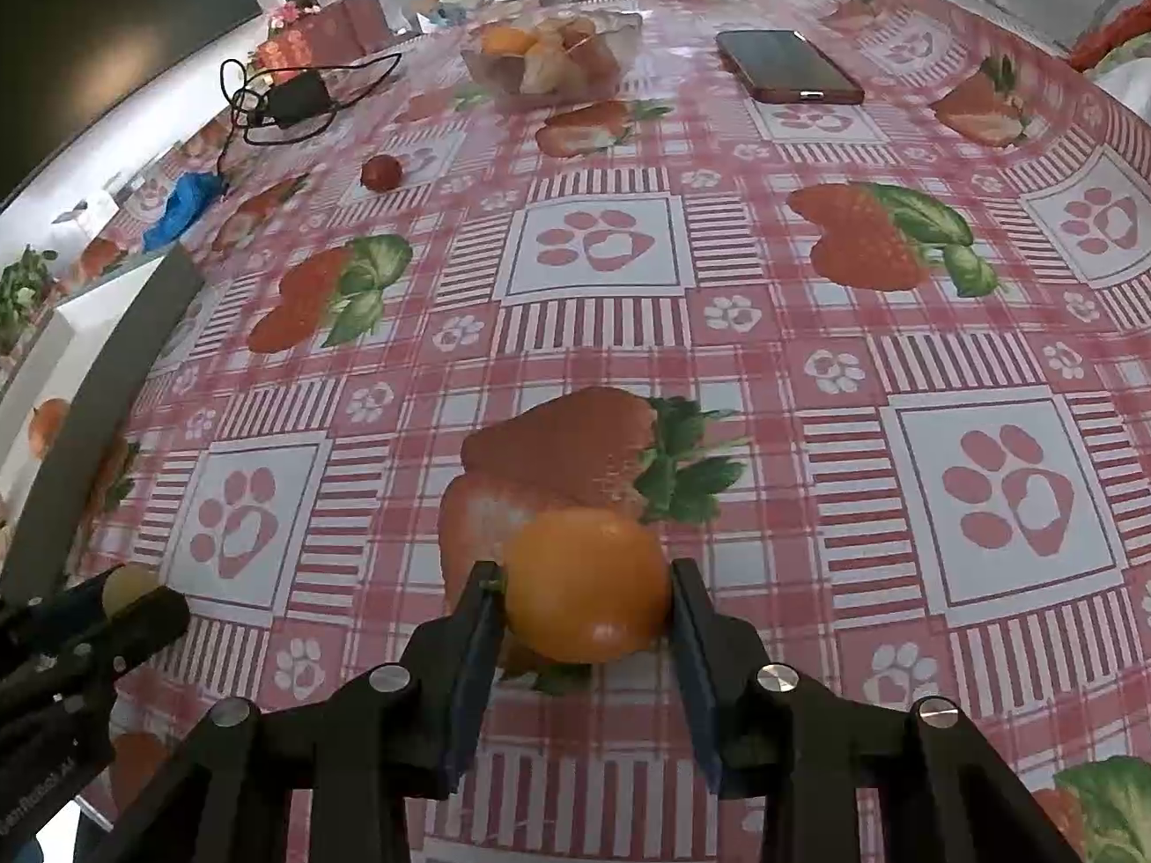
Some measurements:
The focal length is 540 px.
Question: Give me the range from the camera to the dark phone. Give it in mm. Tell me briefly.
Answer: About 288mm from the camera.

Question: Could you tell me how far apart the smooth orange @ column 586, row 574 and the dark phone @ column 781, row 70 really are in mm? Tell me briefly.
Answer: Approximately 355mm.

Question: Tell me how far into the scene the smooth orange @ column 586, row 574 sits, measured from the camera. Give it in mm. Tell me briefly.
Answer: Somewhere near 102mm.

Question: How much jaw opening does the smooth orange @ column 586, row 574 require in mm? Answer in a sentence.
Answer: I'd estimate 33mm.

